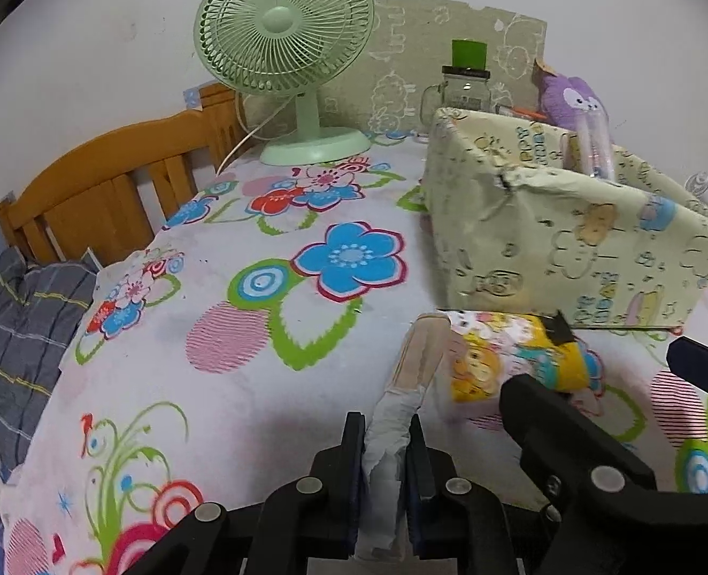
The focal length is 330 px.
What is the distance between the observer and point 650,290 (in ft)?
0.463

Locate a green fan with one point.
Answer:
(284, 33)

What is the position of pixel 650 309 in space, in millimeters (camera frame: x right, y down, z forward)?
(192, 5, 150)

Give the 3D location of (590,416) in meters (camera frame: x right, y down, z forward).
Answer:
(0.121, 0.062, 0.127)

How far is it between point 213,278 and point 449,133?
19.2 centimetres

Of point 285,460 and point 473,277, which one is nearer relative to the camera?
point 285,460

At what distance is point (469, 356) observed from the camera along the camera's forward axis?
0.134m

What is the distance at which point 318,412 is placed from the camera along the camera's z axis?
0.147 meters

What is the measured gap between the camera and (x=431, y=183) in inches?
9.00

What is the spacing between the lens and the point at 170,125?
524mm

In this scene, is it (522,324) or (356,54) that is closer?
(522,324)

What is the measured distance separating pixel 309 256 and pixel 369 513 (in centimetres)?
19.5

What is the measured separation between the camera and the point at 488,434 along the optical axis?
0.129 metres

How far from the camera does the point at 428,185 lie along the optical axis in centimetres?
24.6

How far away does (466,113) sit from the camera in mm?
228

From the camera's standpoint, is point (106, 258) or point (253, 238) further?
point (106, 258)

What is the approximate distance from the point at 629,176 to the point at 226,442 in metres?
0.366

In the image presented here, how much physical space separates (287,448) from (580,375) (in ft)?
0.460
